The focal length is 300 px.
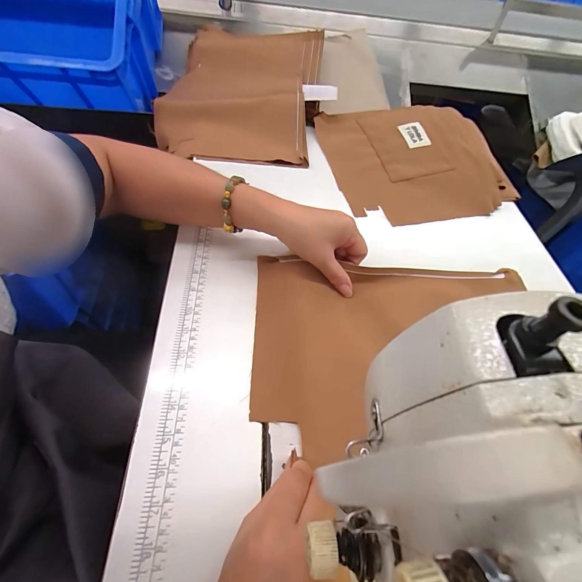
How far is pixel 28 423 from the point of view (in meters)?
0.315

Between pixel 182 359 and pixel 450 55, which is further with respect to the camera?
pixel 450 55

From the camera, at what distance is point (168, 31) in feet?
2.300

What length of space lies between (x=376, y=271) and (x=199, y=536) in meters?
0.308

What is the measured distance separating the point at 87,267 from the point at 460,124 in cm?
85.9

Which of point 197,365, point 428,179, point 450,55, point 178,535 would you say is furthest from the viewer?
point 450,55

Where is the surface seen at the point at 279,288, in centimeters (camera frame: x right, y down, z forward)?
(-1.3, -0.3, 34.5)

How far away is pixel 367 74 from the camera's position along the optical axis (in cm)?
76.6

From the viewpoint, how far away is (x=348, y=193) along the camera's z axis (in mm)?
486

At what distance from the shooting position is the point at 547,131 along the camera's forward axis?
2.512 ft

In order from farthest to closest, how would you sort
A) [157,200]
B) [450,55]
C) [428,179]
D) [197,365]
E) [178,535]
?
[450,55] > [428,179] > [157,200] > [197,365] > [178,535]

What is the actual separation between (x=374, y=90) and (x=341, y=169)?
0.437 meters

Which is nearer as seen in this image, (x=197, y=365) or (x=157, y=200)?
(x=197, y=365)

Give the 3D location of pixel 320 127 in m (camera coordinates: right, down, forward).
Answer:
(0.055, -0.310, 0.567)

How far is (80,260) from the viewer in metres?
0.680

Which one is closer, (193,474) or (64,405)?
(193,474)

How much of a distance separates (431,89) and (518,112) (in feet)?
0.830

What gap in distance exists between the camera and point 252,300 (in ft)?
1.150

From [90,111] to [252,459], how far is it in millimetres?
631

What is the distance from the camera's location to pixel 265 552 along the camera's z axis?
6.64 inches

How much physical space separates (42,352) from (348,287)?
41.1 cm

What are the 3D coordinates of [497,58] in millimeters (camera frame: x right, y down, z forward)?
(567, -638, 823)

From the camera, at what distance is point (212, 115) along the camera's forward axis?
53.8 cm
